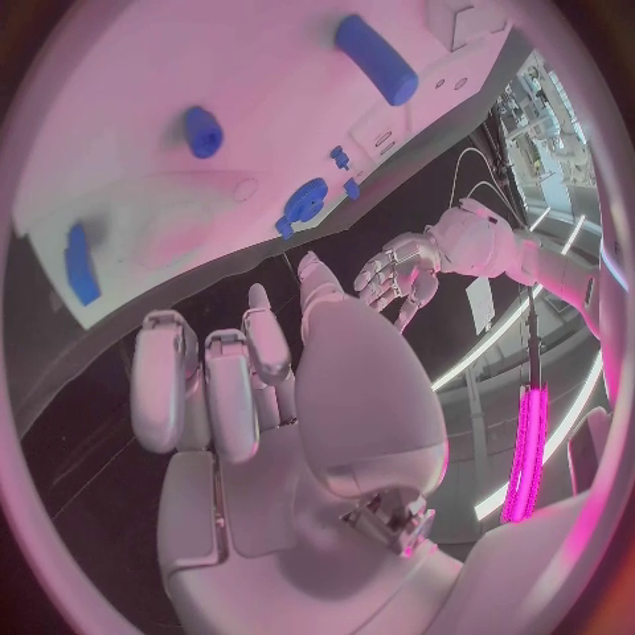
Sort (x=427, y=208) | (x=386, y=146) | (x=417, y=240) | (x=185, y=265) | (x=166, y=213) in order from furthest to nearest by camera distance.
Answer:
(x=427, y=208) > (x=417, y=240) > (x=386, y=146) > (x=185, y=265) > (x=166, y=213)

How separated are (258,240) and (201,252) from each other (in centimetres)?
10.1

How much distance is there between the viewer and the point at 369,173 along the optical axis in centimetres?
28.2

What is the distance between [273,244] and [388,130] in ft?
0.77

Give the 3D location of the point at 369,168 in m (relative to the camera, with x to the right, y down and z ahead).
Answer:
(0.100, -0.204, 0.258)

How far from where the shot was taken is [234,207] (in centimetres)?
14.0

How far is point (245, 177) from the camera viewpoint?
0.381 feet

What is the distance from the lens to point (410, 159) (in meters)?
0.32

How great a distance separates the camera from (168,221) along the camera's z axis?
0.297 feet

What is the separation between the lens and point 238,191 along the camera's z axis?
124 millimetres

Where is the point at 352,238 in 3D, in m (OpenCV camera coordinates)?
(0.228, -0.347, 0.944)

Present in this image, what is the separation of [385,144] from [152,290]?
30.8 cm

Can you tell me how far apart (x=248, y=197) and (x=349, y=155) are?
0.438ft

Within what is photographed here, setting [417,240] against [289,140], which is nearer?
[289,140]

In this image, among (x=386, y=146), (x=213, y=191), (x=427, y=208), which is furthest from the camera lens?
(x=427, y=208)

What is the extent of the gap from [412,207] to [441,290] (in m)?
0.54

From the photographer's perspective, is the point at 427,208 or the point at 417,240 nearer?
the point at 417,240

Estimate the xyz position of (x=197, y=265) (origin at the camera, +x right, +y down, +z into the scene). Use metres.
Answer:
(-0.129, -0.047, 0.176)

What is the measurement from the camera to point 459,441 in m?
1.87

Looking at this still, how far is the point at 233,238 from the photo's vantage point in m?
0.19

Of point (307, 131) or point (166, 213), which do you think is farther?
point (307, 131)

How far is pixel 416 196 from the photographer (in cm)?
59.5

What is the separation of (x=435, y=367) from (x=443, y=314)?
30.4 cm
